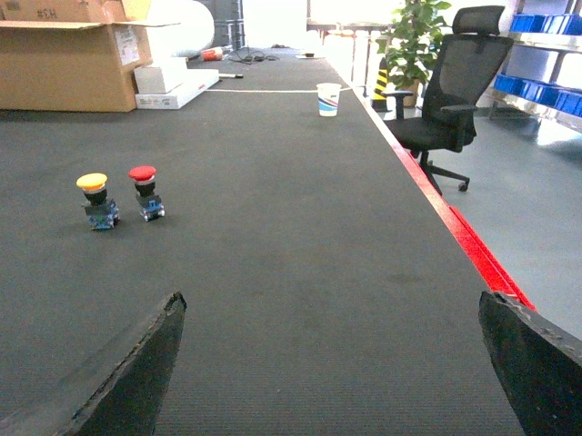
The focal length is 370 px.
### Which one is less deep in the scene, the red strip at (473, 244) or the surface at (45, 125)?
[A] the red strip at (473, 244) [B] the surface at (45, 125)
A

### Is the surface at (546, 393) nearer than 20 centimetres to the camera or not?
[A] No [B] Yes
B

### which one is more distant the surface at (145, 171) or the surface at (310, 305)
[A] the surface at (310, 305) [B] the surface at (145, 171)
B

### How far is the surface at (356, 371) from me, looking through this camera?
[A] 34.3 centimetres [B] 160.7 centimetres [C] 15.8 centimetres [D] 74.2 centimetres
A

### What depth would a depth sensor at the camera report for the surface at (376, 262)?
[A] 48.7 centimetres [B] 11.4 centimetres [C] 23.5 centimetres [D] 100.9 centimetres
A

### Tell me how far into the scene the surface at (275, 391) sits, measured from the camera.
[A] 7.1 centimetres [B] 15.2 centimetres [C] 32.6 centimetres
C

